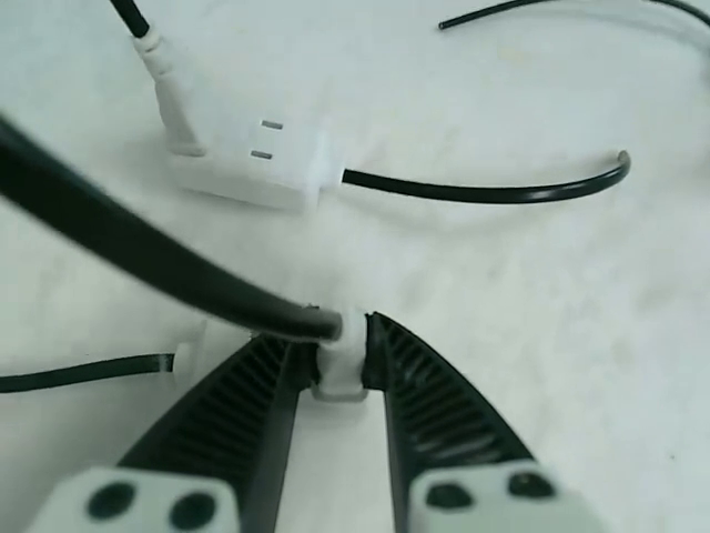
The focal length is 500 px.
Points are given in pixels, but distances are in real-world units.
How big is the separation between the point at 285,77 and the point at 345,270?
2.86 inches

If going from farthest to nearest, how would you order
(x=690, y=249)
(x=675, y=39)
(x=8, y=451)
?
(x=675, y=39) → (x=690, y=249) → (x=8, y=451)

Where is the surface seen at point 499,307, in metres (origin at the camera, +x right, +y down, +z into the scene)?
(0.040, 0.012, 0.151)

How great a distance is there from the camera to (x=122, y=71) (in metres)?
0.17

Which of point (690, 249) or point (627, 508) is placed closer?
point (627, 508)

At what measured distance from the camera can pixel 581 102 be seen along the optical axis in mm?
177

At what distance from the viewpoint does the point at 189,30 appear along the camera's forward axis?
0.578 ft

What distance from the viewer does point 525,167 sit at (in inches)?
6.59

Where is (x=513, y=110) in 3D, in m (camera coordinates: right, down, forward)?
(0.051, -0.054, 0.175)

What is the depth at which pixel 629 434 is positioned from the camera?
0.467 ft

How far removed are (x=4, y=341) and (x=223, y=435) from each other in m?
0.09

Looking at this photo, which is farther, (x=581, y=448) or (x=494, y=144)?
(x=494, y=144)

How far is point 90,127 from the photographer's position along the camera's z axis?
16.1 centimetres

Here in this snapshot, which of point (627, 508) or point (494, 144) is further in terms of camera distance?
point (494, 144)

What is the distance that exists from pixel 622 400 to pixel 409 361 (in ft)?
0.24

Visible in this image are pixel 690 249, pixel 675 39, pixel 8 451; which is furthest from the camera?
pixel 675 39

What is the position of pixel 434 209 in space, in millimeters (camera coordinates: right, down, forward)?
(22, -18, 160)

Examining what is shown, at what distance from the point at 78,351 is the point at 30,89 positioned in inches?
3.57

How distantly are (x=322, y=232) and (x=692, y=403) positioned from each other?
12.0cm

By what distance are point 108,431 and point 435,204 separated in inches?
4.49

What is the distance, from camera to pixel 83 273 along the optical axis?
146 mm

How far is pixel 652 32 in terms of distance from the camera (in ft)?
0.63

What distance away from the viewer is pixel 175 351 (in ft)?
0.46
